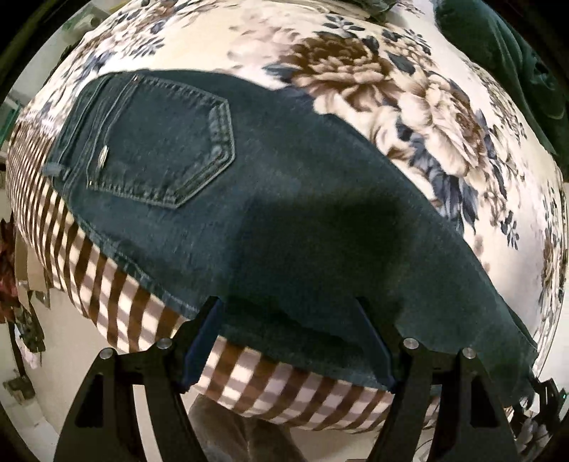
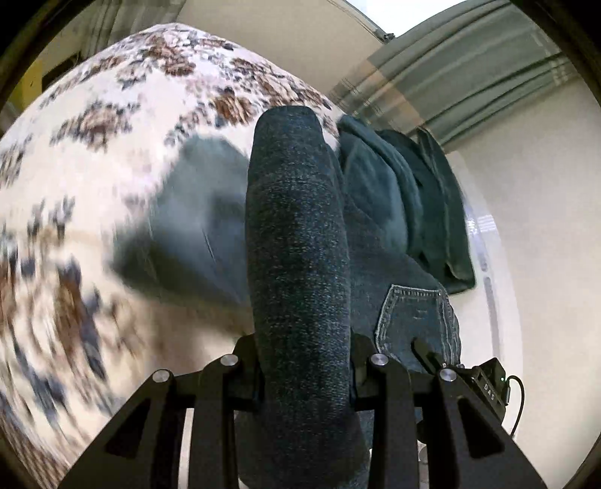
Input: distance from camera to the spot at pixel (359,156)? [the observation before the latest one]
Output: Roughly 147 millimeters.
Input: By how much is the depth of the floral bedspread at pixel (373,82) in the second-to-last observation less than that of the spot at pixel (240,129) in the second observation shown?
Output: 346 millimeters.
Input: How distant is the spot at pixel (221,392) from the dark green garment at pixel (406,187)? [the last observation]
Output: Roughly 710 millimeters.
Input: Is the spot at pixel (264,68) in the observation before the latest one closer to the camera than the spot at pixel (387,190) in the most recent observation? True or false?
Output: True.
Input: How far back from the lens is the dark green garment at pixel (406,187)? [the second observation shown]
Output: Roughly 621 millimeters.
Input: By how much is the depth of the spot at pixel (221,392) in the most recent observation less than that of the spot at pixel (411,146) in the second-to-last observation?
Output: 92 millimeters.
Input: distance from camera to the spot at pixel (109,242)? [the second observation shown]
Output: Roughly 267 millimeters.
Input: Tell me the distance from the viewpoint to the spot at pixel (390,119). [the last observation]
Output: Roughly 1101 millimeters.
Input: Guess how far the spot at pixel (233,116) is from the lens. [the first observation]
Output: Roughly 143 millimeters.
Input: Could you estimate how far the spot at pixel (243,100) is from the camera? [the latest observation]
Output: Roughly 548 millimeters.
